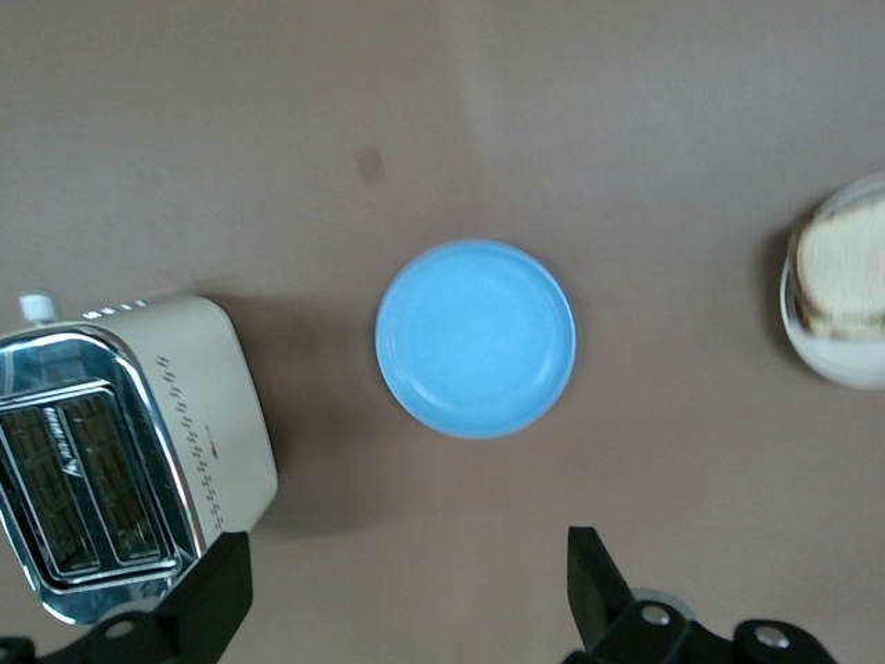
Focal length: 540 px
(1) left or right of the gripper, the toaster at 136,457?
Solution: Left, judging by the image.
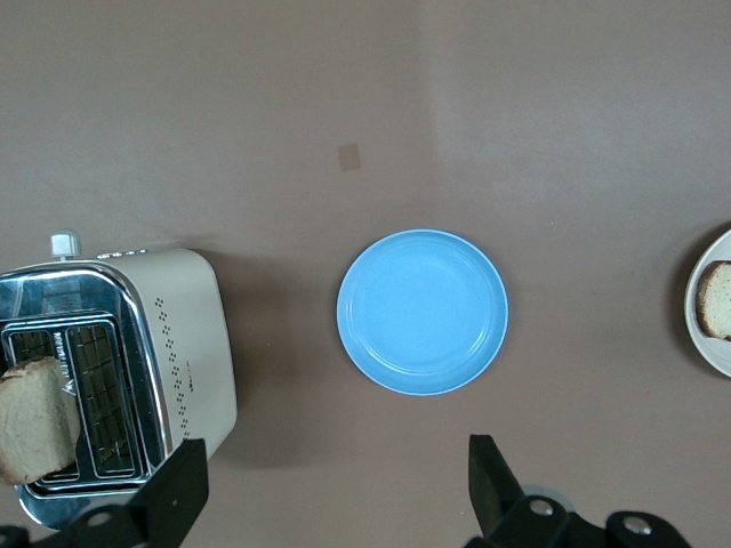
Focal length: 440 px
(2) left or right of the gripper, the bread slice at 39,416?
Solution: Left, judging by the image.
